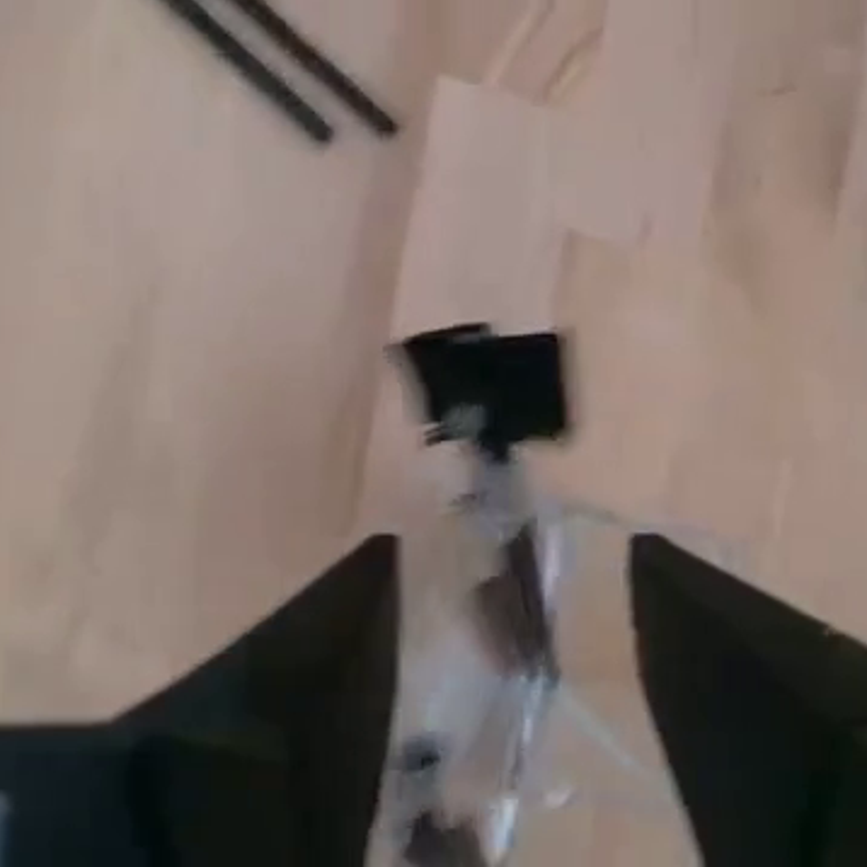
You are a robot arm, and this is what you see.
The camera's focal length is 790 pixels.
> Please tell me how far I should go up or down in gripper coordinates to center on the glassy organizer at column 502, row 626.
7.6 centimeters down.
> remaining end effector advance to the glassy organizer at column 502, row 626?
10.3 centimeters.
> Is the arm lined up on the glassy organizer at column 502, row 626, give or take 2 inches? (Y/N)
N.
